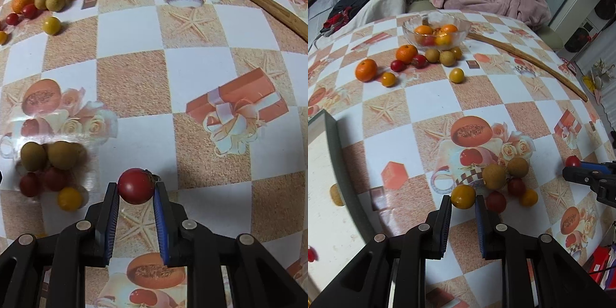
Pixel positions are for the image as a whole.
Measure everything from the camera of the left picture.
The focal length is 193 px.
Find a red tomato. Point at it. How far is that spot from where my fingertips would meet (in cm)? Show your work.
Where the fingertips would meet: at (136, 193), depth ≈ 12.9 cm
Red tomato: at (136, 186), depth ≈ 10.4 cm
Ahead = object depth - fingertip depth = 10.4 - 12.9 = -2.5 cm
Right of the fingertips ≈ -0.1 cm
Down from the fingertips ≈ -1.1 cm
Total distance = √(ahead² + right² + down²) = √((-2.5)² + (-0.1)² + (-1.1)²) = 2.7 cm
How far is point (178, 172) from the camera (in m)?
0.154
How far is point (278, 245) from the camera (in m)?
0.128
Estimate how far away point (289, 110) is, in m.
0.141
